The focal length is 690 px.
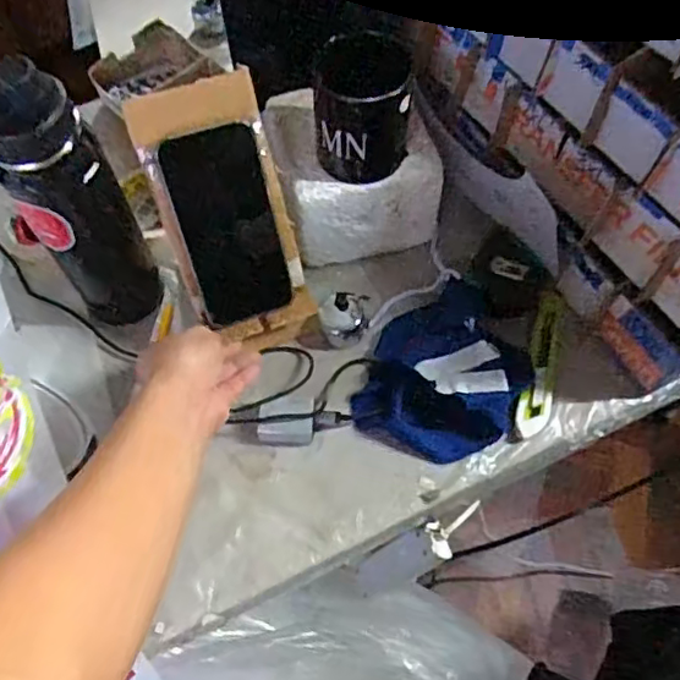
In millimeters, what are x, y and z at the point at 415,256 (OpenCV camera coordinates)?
(76, -85, 702)

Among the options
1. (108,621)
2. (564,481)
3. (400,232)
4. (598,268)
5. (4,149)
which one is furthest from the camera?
(564,481)

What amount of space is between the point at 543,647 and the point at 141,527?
1.084 metres

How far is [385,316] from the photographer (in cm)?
67.7

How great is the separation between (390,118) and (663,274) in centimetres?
25.8

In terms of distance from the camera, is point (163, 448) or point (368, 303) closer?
point (163, 448)

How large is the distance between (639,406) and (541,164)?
0.239 m

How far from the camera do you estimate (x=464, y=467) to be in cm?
60.2

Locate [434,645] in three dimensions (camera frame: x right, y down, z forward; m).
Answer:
(0.094, 0.302, 0.685)

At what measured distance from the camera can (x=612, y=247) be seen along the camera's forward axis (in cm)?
59.8

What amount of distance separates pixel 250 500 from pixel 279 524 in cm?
3.4

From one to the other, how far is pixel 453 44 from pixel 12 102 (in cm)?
40.9

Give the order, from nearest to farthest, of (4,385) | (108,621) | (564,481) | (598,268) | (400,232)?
1. (108,621)
2. (4,385)
3. (598,268)
4. (400,232)
5. (564,481)

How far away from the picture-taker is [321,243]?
0.675 m

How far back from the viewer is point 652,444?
141.2 centimetres

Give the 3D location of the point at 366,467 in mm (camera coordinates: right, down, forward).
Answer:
(23, 113, 613)

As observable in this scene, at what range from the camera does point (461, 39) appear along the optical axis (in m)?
0.661

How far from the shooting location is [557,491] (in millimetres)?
1492

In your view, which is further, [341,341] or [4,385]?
[341,341]

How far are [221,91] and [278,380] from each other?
26.9cm

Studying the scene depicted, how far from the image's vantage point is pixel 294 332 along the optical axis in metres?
0.657

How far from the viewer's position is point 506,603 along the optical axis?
1.291m

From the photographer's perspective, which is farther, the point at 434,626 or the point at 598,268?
the point at 434,626
